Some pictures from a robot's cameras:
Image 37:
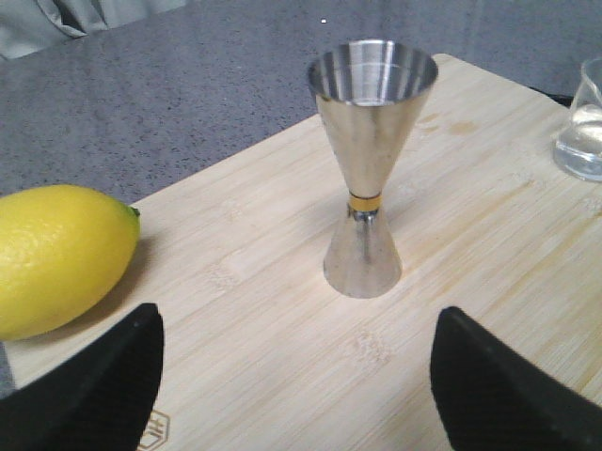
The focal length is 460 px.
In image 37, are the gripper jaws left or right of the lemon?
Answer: Right.
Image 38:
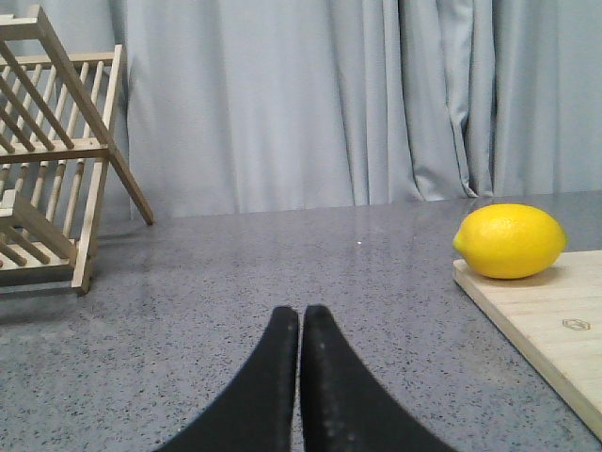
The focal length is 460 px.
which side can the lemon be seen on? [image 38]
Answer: Right.
